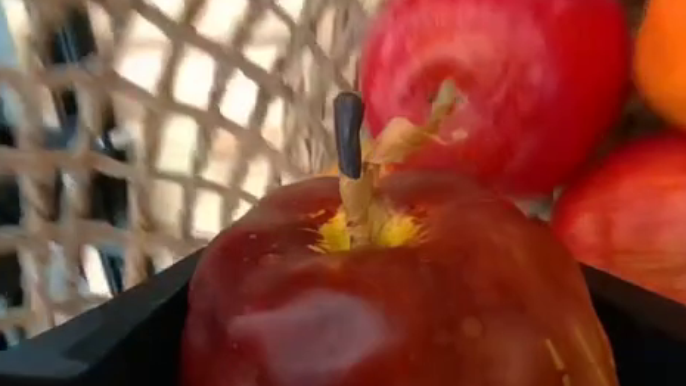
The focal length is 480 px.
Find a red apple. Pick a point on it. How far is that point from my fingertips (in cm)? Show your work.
Where the fingertips would meet: pixel (379, 264), depth: about 10.9 cm
Red apple: pixel (503, 19), depth: about 11.7 cm
Forward = object depth - fingertip depth = 11.7 - 10.9 = 0.8 cm
Right of the fingertips: about 3.1 cm
Down from the fingertips: about -5.9 cm
Total distance = sqrt(forward^2 + right^2 + down^2) = sqrt(0.8^2 + 3.1^2 + (-5.9)^2) = 6.7 cm
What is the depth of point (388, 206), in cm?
8.0
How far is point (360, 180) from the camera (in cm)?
8.0
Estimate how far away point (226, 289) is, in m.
0.070
